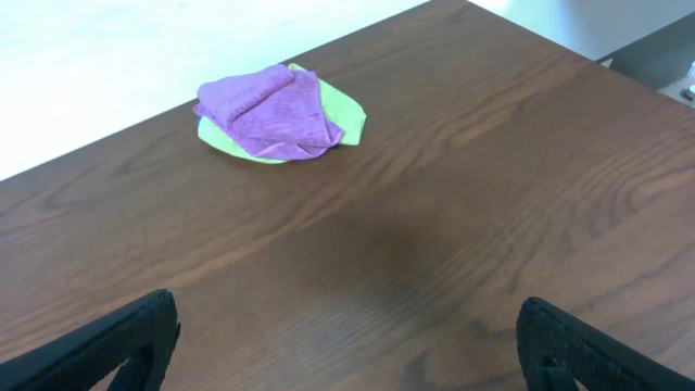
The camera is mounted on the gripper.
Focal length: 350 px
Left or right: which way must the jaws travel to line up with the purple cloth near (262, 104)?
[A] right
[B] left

[B]

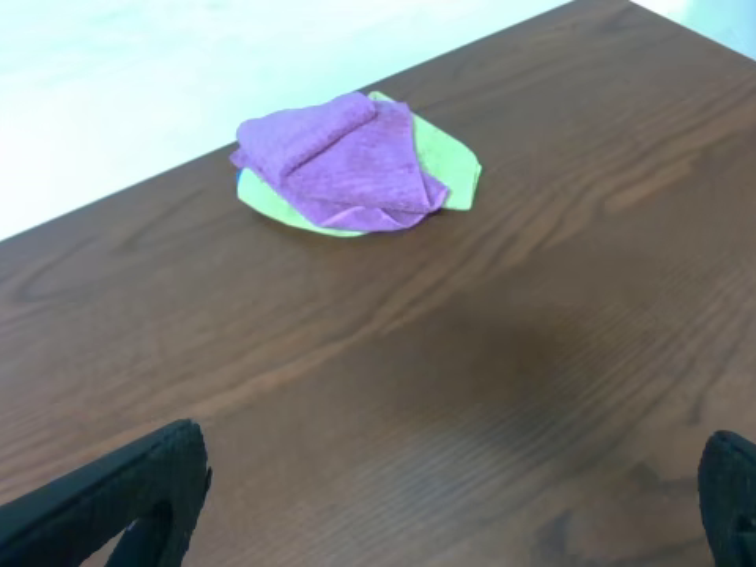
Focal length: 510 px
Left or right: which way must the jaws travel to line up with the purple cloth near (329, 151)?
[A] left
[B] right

[A]

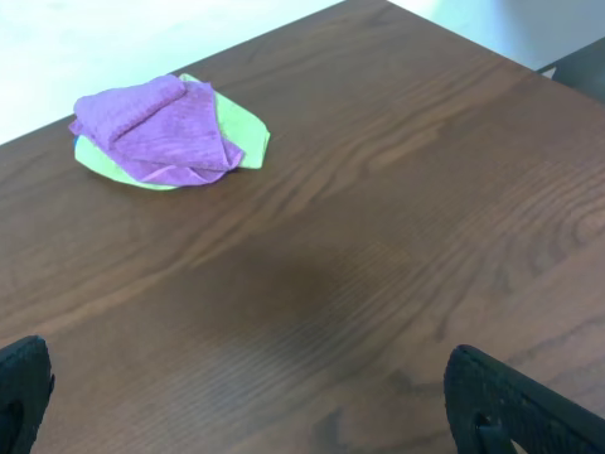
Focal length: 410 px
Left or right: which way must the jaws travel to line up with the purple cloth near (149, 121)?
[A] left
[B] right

[A]

